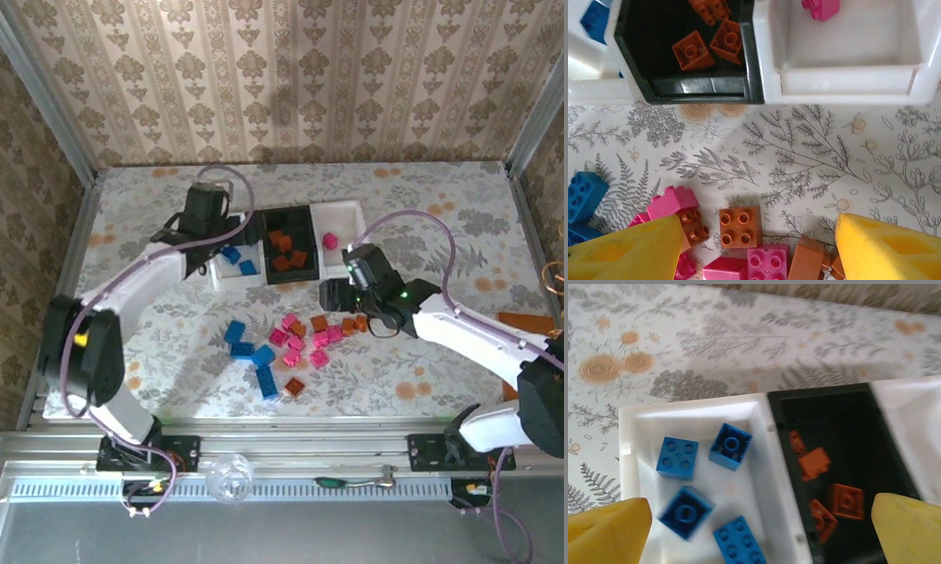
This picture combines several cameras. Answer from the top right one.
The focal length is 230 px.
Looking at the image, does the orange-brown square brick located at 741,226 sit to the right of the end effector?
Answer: nope
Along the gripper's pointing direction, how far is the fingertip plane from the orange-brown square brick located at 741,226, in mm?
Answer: 69
